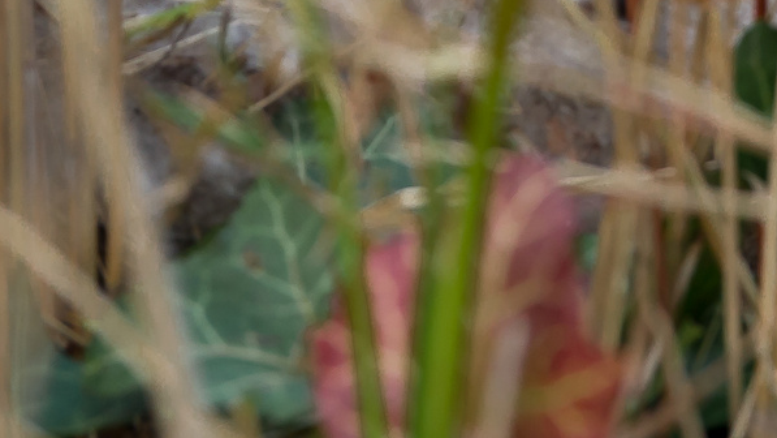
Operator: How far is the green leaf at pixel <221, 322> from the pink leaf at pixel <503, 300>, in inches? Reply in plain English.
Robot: distance from the green leaf at pixel <221, 322> to the pink leaf at pixel <503, 300> is roughly 2.4in
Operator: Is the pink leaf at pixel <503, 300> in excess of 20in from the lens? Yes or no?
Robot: no
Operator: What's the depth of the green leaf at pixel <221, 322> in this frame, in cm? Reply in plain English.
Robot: From the viewpoint of this photo, the green leaf at pixel <221, 322> is 47.4cm away.
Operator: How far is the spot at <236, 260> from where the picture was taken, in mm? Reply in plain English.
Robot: The camera sees the spot at <236, 260> at a depth of 484mm.
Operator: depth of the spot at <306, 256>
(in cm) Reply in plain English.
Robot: Measured from the camera, the spot at <306, 256> is 48.2cm away.
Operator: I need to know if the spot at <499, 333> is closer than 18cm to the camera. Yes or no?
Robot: no
